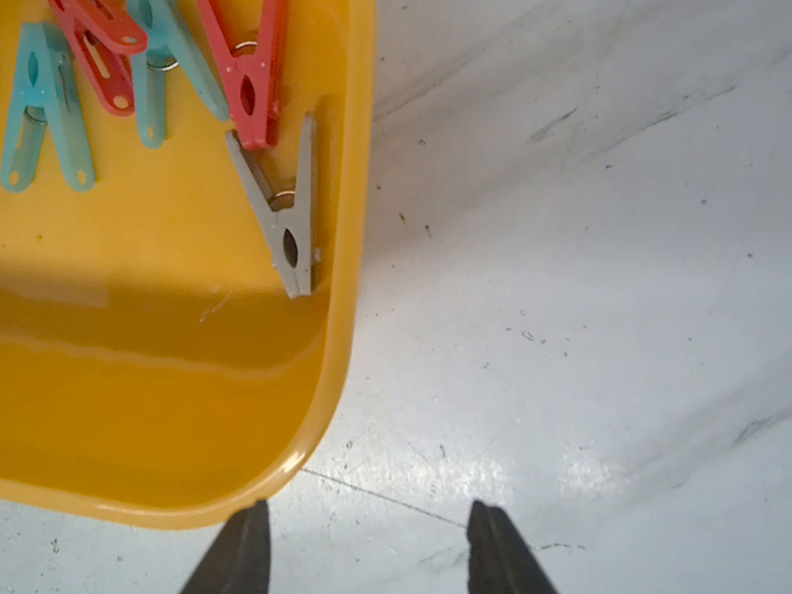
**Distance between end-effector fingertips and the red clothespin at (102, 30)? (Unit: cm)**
Close to 16.7 cm.

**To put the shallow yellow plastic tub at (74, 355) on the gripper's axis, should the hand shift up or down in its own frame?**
It's down in the gripper's frame.

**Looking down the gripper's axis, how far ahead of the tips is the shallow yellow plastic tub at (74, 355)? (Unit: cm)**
10.0 cm more.

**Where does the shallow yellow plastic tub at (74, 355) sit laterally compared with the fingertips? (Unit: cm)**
Close to 11.2 cm left.

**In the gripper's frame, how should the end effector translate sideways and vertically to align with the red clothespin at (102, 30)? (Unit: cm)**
It's 9.1 cm left and 6.0 cm up.

